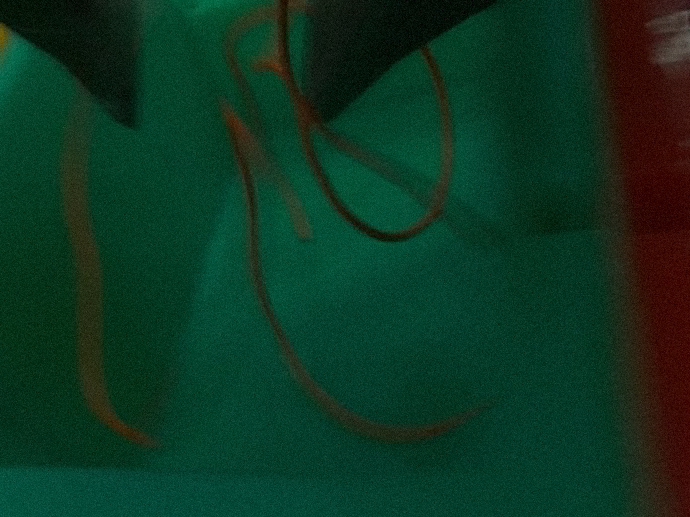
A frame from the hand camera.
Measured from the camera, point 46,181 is 17 cm away.
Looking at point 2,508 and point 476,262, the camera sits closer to point 2,508.
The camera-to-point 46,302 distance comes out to 16 cm.
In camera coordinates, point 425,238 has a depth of 18 cm.
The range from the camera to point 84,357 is 17 cm.
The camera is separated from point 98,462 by 16 cm.
